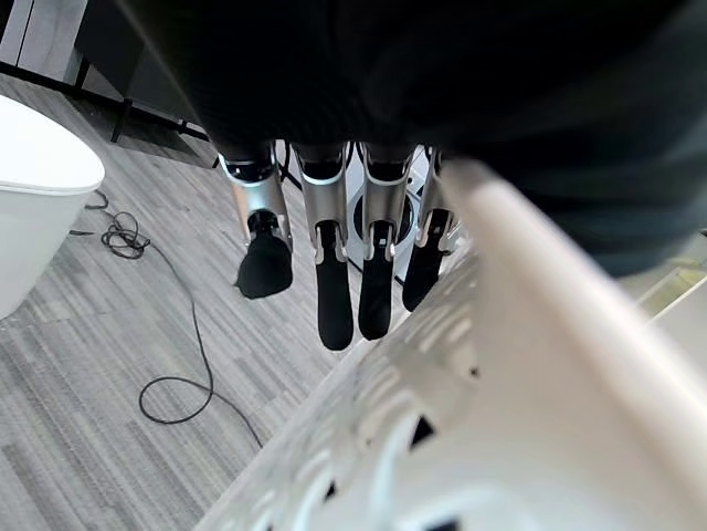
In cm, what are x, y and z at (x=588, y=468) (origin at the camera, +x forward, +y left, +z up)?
(5.6, -3.7, -3.0)

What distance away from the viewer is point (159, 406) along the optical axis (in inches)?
30.59

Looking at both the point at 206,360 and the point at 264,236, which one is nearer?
the point at 264,236

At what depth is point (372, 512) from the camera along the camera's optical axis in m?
0.071

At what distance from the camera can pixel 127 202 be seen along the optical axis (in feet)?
4.088

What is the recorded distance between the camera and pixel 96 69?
1466mm

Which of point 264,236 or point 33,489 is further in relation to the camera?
point 33,489

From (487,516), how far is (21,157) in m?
0.830

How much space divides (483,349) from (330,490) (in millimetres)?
49

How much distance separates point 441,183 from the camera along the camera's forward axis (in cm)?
8.0

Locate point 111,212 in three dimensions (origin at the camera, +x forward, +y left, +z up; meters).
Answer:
(1.143, 0.827, 0.240)

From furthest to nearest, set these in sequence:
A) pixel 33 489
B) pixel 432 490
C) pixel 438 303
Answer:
pixel 33 489 > pixel 438 303 > pixel 432 490

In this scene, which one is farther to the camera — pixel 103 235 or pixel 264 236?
pixel 103 235

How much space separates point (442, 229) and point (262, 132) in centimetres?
7.7

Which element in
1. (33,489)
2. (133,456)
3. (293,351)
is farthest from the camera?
(293,351)

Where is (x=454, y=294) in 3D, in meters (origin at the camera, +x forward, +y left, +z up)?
(0.088, -0.024, -0.002)

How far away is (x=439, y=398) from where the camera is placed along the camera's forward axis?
0.076 meters

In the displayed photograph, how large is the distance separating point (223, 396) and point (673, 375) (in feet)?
3.190

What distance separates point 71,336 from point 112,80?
1.248 meters

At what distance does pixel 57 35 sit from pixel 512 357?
84.50 inches

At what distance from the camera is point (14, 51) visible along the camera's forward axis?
4.406 ft

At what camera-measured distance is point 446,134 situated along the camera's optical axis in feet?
0.208

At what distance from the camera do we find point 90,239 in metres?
1.003
